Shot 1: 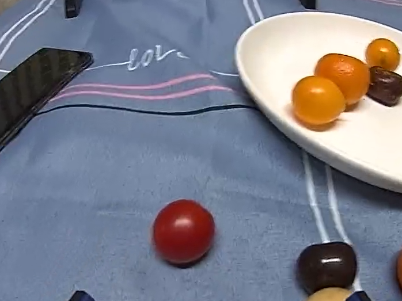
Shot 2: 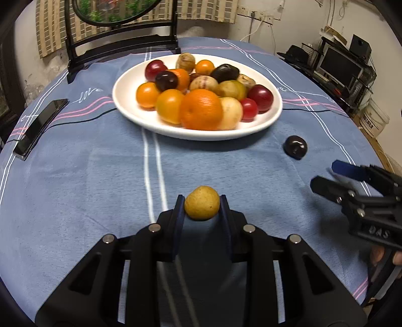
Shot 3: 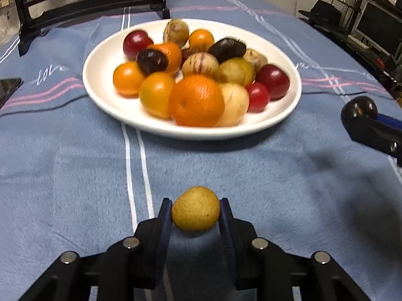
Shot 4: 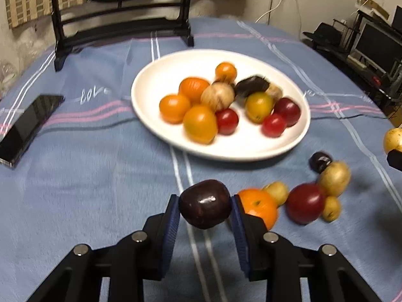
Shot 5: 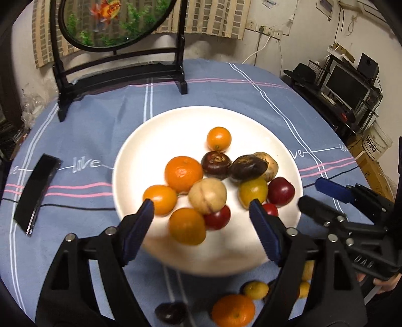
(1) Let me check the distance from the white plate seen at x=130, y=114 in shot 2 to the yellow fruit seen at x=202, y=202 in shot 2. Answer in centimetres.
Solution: My estimate is 11.1 cm.
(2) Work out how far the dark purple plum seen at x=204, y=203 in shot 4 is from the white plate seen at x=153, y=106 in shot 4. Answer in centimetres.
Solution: Estimated: 18.8 cm.
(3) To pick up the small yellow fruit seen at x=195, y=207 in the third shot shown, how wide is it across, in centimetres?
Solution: Looks like 2.6 cm.
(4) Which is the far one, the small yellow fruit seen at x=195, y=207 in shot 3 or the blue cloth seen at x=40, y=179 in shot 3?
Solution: The more distant is the blue cloth.
